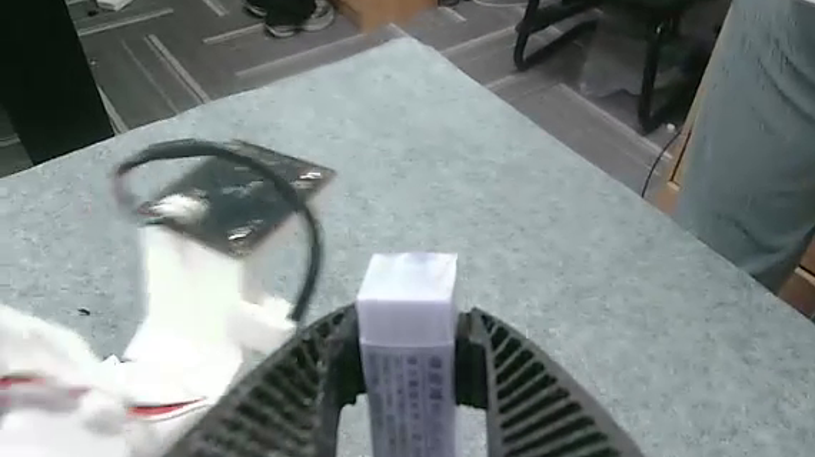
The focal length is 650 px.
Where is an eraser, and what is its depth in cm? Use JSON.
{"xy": [406, 440], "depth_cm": 13.1}
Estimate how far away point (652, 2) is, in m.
1.392
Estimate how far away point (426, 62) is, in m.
0.685
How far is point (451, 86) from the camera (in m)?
0.659
